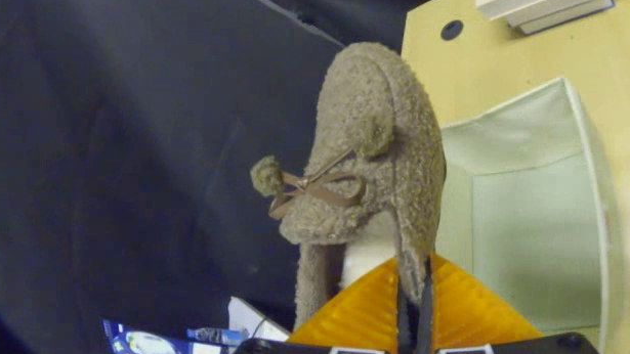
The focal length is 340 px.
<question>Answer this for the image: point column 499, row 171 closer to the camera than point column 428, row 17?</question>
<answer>yes</answer>
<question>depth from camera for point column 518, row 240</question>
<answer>36.8 cm</answer>
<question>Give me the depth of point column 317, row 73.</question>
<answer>95.1 cm</answer>
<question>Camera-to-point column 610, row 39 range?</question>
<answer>29.1 cm</answer>
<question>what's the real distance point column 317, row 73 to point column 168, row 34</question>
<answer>45.7 cm</answer>
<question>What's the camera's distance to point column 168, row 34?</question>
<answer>75.1 cm</answer>
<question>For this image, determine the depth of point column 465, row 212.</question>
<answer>43.0 cm</answer>
